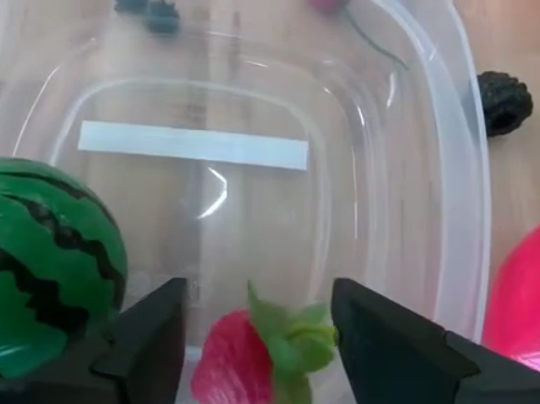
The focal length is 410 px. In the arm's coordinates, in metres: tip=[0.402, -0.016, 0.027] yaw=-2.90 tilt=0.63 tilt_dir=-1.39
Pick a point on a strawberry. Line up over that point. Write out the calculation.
Strawberry: at (253, 367)
Going straight down, the gripper lands at: (263, 304)
Error right in the picture ≈ -0.003 m
Error up in the picture ≈ -0.018 m
Picture right, in the arm's axes = (cos(yaw), sin(yaw)) = (cos(-2.90), sin(-2.90)) = (-0.971, -0.239)
Picture up, in the arm's axes = (-sin(yaw), cos(yaw)) = (0.239, -0.971)
Move = error right * picture right + error up * picture up = -0.003 * (-0.971, -0.239) + (-0.018) * (0.239, -0.971) = (-0.001, 0.018) m
Goal = tip + move = (0.402, -0.016) + (-0.001, 0.018) = (0.401, 0.002) m
Distance to move = sqrt((-0.001)^2 + 0.018^2) = 0.018 m
Lined up before the move (within 0.02 m)? 0.018 < 0.02, so yes
